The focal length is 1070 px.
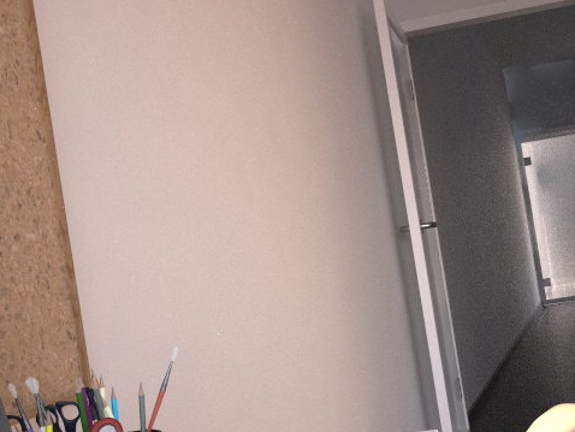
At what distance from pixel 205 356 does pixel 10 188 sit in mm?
842

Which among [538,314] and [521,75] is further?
[521,75]

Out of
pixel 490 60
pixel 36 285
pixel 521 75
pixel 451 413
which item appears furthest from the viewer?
pixel 521 75

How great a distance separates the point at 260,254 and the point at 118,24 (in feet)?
2.74

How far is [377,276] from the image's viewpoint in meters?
4.14

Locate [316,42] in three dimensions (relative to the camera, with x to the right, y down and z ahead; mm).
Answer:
(107, -617, 3808)

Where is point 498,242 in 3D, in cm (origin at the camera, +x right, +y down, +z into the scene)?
(180, 23, 897)

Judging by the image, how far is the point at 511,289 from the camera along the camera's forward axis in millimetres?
9445

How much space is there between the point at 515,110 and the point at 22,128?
11.7 meters

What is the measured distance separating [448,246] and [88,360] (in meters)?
4.43

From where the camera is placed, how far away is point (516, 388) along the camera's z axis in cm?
670

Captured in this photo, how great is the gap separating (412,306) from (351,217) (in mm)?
987

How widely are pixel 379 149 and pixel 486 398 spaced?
2.50 metres

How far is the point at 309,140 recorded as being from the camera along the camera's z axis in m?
3.49

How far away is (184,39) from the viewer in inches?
100

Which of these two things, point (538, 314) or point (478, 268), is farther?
point (538, 314)

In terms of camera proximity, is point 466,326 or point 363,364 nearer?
point 363,364

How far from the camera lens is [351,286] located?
3715 millimetres

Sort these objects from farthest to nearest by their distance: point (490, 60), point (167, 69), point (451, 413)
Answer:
point (490, 60)
point (451, 413)
point (167, 69)

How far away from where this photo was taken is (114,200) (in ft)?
6.71

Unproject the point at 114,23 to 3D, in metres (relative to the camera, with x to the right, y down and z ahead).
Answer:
(-0.34, -0.39, 2.18)

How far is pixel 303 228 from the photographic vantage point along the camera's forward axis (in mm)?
3253

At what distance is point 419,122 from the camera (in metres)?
5.31
